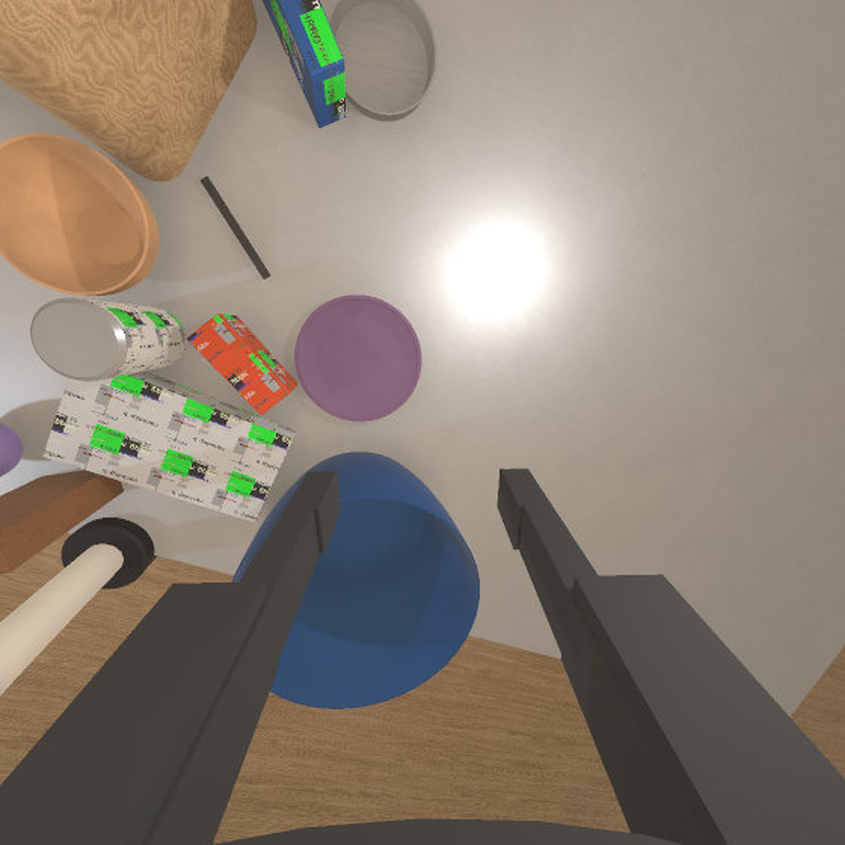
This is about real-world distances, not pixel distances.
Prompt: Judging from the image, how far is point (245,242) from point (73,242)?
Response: 16 centimeters

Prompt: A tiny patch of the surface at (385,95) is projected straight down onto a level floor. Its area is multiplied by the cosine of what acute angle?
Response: 0 degrees

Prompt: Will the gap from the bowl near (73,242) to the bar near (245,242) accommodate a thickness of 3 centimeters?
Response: yes

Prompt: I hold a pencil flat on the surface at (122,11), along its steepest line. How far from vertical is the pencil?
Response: 0 degrees

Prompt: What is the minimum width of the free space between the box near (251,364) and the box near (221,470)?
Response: 2 centimeters

